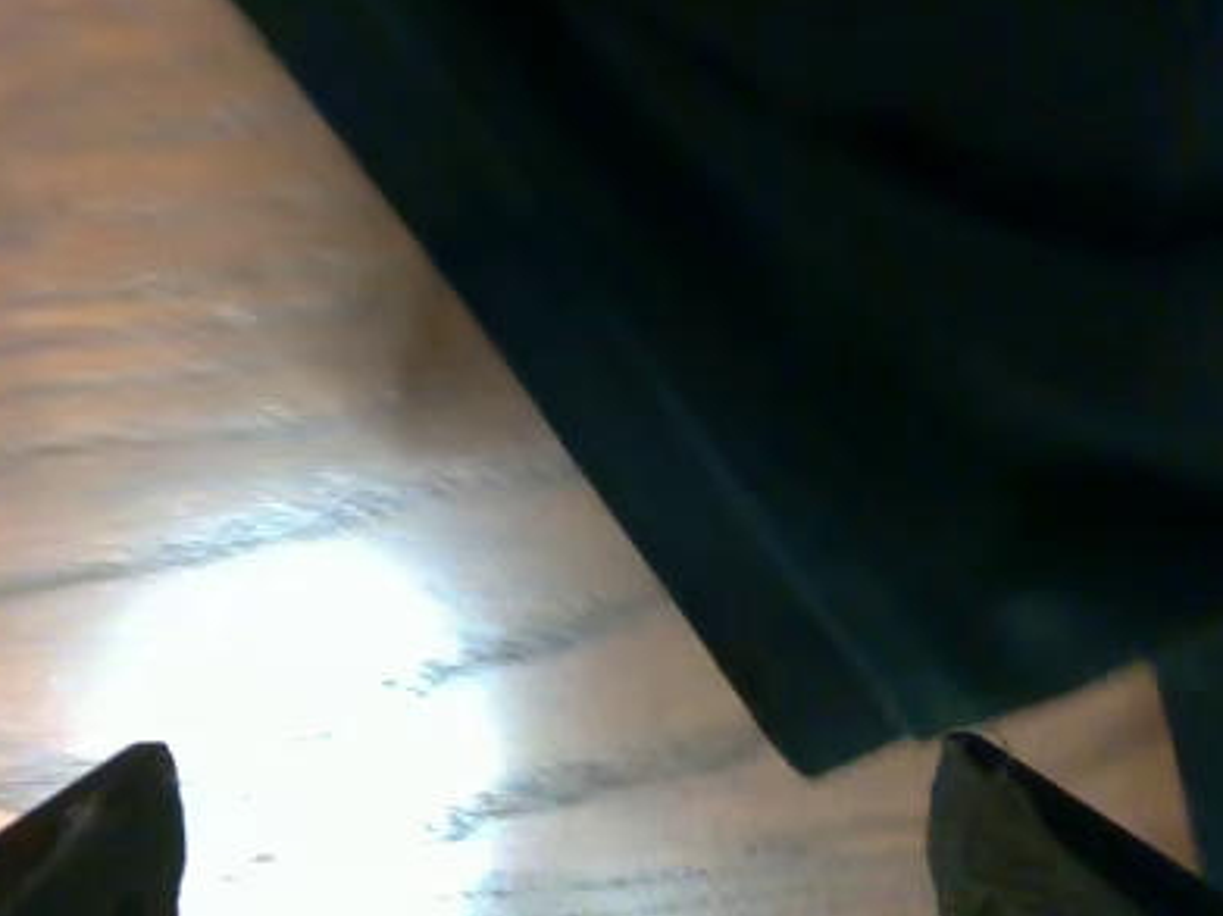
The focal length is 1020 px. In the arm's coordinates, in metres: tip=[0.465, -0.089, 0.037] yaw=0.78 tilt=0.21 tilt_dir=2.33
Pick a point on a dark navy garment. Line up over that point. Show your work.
Dark navy garment: pixel (977, 214)
Going straight down, the gripper lands at: (546, 625)
Offset right in the image ≈ 0.054 m
Offset up in the image ≈ 0.056 m
Image right, in the arm's axes = (cos(yaw), sin(yaw)) = (cos(0.78), sin(0.78)) = (0.711, 0.703)
Image up, in the arm's axes = (-sin(yaw), cos(yaw)) = (-0.703, 0.711)
Move = offset right · image right + offset up · image up = 0.054 · (0.711, 0.703) + 0.056 · (-0.703, 0.711) = (-0.001, 0.078) m
Goal = tip + move = (0.465, -0.089) + (-0.001, 0.078) = (0.464, -0.011) m
Distance to move = √((-0.001)² + 0.078²) = 0.078 m
Already lined up (within 0.02 m)? 0.078 ≥ 0.02, so no
